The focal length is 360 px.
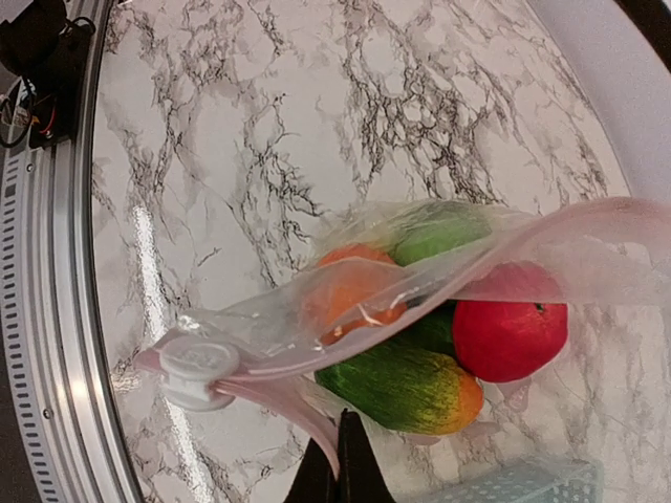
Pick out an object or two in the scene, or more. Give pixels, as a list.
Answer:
- zipper (299,419)

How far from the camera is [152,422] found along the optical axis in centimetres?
28.0

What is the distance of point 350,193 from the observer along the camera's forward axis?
0.35 meters

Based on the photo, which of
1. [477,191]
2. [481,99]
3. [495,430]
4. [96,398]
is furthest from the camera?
[481,99]

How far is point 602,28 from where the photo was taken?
0.38 meters

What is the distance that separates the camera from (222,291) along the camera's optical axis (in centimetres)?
31.7

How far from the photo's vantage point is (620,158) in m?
0.43

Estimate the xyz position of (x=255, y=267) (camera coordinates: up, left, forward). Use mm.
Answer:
(-17, 65, 326)

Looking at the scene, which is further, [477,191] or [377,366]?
[477,191]

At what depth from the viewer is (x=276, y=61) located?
38.4cm

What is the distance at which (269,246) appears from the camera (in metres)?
0.33

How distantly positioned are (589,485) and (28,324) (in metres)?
0.59

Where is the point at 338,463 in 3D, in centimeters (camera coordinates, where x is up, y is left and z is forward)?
(-4.9, -0.3, 7.3)

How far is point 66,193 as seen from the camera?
0.32 m

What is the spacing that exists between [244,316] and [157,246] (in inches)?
4.30

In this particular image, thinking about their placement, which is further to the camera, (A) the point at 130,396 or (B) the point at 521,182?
(B) the point at 521,182

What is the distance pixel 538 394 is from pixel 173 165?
45.7 cm

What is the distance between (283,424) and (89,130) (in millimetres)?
377
